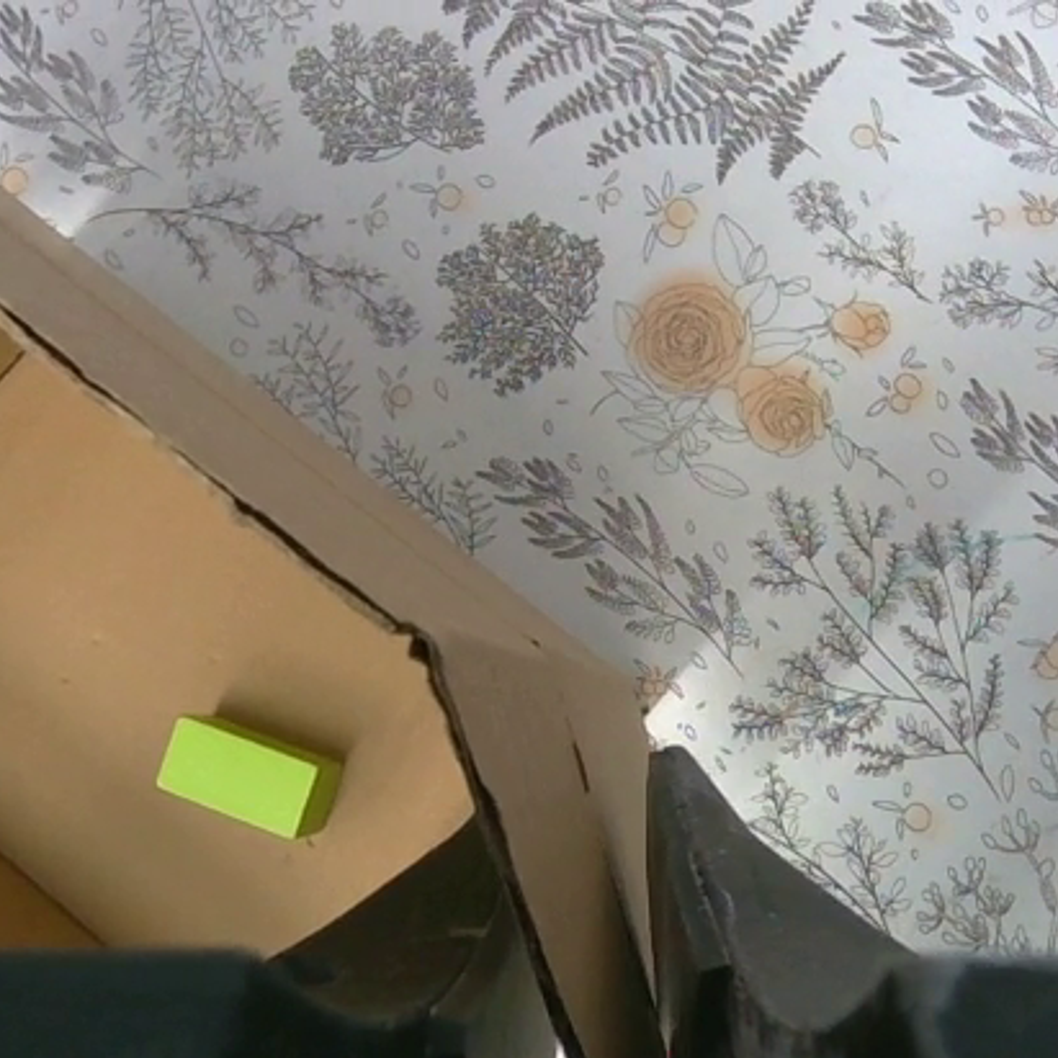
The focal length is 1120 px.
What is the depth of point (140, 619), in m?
0.38
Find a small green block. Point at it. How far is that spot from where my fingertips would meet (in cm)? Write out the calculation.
Where the fingertips would meet: at (609, 767), depth ≈ 14.9 cm
Small green block: at (253, 778), depth ≈ 35.4 cm
Ahead = object depth − fingertip depth = 35.4 − 14.9 = 20.5 cm
Right of the fingertips ≈ -11.5 cm
Down from the fingertips ≈ 2.9 cm
Distance = √(ahead² + right² + down²) = √(20.5² + (-11.5)² + 2.9²) = 23.7 cm
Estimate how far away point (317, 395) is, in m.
0.39
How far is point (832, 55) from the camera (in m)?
0.38
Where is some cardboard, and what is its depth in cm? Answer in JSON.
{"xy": [1, 577], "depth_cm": 38.6}
